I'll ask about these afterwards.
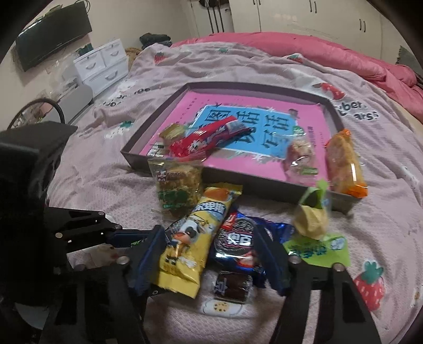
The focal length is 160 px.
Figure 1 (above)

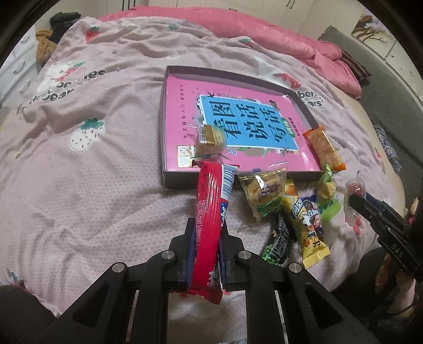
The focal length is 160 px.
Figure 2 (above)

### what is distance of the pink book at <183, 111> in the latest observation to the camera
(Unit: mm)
230

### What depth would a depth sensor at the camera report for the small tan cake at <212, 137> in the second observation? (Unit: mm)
187

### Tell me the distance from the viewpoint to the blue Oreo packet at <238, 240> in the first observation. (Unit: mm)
131

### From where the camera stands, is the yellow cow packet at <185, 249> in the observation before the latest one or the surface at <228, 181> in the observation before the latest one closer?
yellow cow packet at <185, 249> in the observation before the latest one

